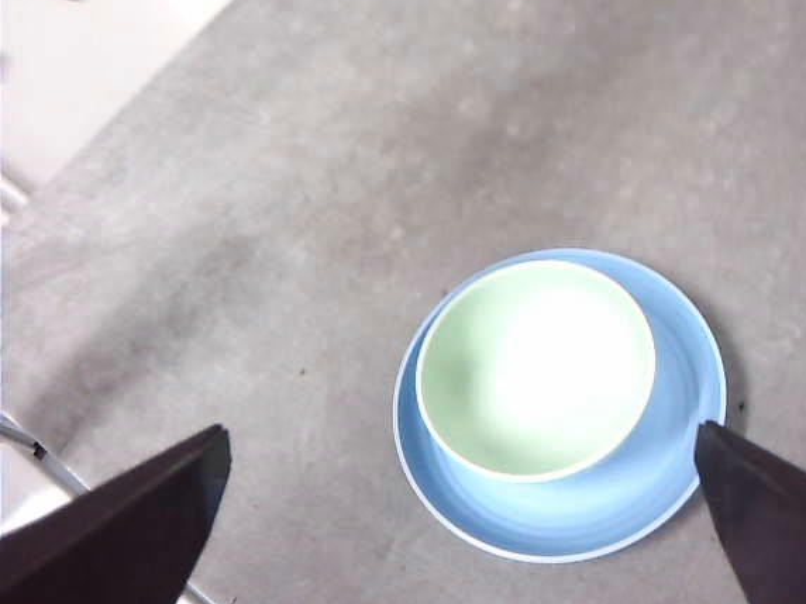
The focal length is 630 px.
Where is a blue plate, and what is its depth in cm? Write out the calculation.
Position in the image: (581, 517)
Opposite edges: (395, 406), (724, 406)
Span in the image = 724 - 395 = 329 px
Real span ≈ 20.0 cm
Distance = focal length * real span / span in the image = 630 * 20.0 / 329 = 38.3 cm
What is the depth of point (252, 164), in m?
0.638
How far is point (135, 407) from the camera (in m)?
0.511
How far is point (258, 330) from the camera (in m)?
0.514
